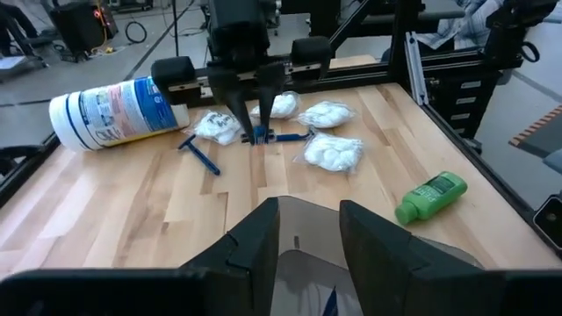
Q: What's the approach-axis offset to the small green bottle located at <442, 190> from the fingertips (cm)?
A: 21.9 cm.
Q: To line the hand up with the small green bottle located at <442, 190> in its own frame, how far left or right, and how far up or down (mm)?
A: Right 184 mm; down 98 mm.
